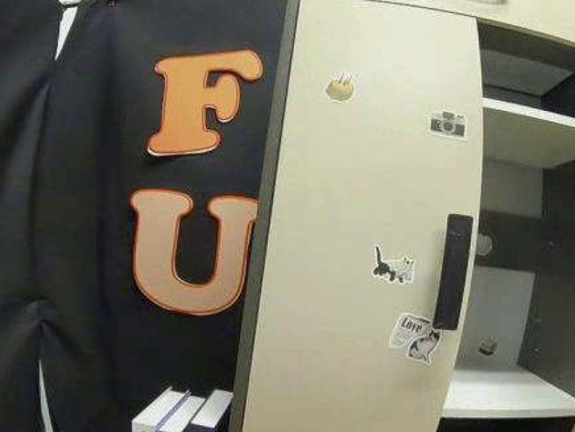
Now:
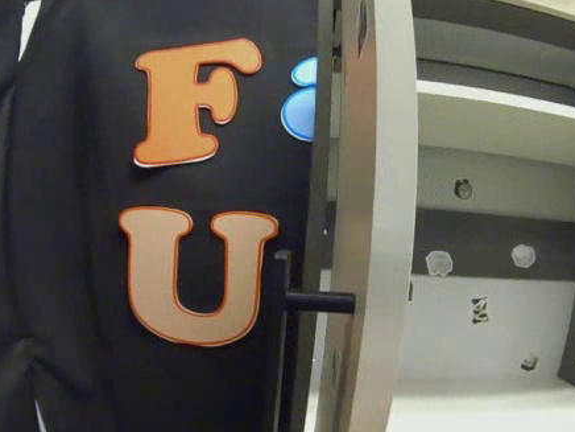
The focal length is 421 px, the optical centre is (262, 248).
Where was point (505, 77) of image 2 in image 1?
hidden
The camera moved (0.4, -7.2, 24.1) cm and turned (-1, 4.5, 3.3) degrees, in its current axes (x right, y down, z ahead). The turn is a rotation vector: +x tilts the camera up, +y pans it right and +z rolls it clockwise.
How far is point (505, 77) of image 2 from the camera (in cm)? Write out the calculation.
Same point in image 1: hidden, so can't triangulate
Depth by eye ≈ 55.7 cm
